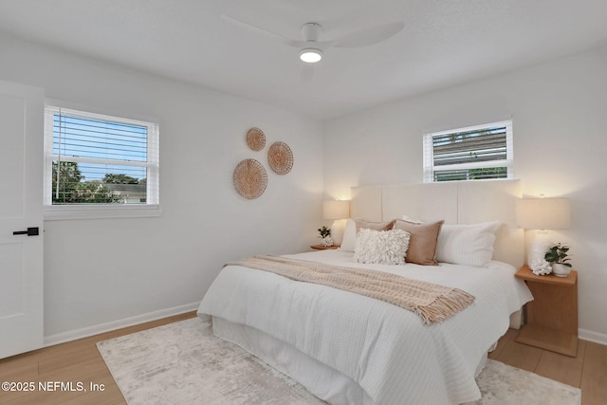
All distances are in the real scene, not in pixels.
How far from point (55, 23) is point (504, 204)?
421cm

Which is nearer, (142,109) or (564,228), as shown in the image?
(564,228)

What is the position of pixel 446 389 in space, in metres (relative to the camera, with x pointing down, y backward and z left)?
(0.96, -1.62, -0.73)

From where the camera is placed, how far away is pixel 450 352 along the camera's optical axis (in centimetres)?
165

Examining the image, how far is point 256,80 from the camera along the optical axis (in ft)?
11.3

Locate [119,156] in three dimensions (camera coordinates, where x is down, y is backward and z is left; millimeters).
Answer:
(-468, -3174, 1847)

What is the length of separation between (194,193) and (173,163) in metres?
0.41

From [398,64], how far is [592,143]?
185 centimetres

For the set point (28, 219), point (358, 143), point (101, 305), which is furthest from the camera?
point (358, 143)

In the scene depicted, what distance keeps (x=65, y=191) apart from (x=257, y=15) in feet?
7.54

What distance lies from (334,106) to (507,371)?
3476 millimetres

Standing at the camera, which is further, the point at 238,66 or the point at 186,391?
the point at 238,66

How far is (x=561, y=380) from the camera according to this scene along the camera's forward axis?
215 cm

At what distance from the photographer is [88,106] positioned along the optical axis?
2936mm

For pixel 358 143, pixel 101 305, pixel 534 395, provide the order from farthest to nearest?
pixel 358 143, pixel 101 305, pixel 534 395

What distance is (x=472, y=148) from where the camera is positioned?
11.6 feet

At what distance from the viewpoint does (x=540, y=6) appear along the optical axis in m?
2.16

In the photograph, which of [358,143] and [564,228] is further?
[358,143]

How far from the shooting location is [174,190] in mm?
3496

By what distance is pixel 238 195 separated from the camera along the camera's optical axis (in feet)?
13.3

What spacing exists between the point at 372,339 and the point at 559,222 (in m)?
2.12

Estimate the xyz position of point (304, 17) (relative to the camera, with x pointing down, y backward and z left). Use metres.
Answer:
(-1.34, -2.29, -0.01)

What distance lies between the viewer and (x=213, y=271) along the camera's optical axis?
3803 mm
